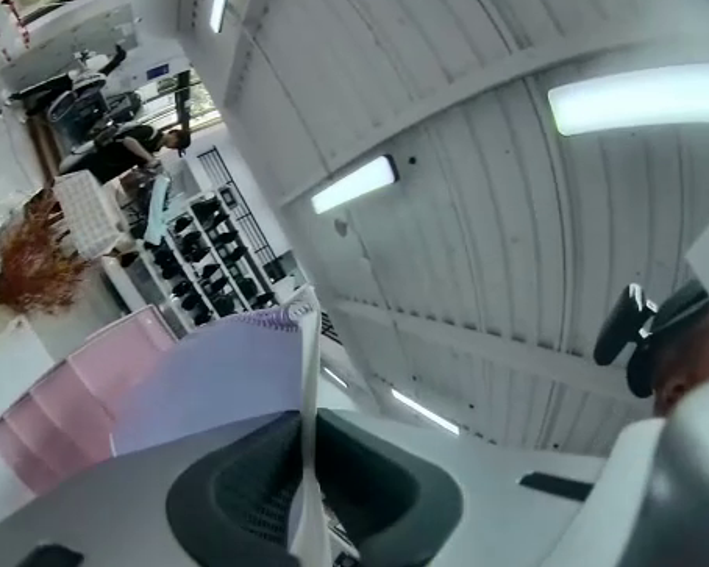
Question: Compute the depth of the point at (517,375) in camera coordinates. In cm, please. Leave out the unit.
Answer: 205.9

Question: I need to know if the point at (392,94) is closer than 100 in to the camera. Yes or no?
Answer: Yes

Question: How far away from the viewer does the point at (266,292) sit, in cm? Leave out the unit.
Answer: 314.3

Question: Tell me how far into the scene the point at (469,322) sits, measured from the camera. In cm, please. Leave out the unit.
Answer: 225.4

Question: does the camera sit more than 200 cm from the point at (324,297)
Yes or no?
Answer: Yes

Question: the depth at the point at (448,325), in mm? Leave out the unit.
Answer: 2460

